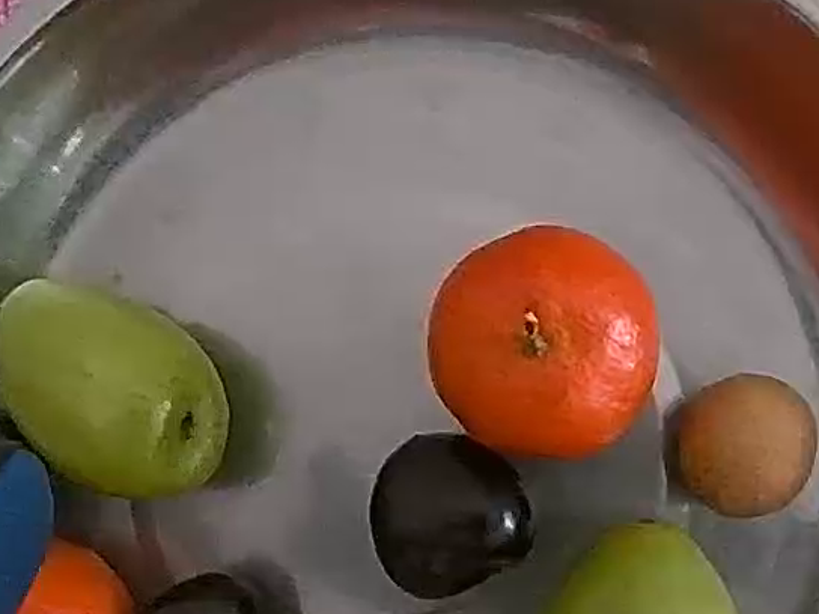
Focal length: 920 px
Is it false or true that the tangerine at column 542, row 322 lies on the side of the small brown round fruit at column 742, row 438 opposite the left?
False
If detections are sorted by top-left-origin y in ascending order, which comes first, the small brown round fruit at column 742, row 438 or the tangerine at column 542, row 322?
The tangerine
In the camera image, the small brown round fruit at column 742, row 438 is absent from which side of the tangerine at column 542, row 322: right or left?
Left
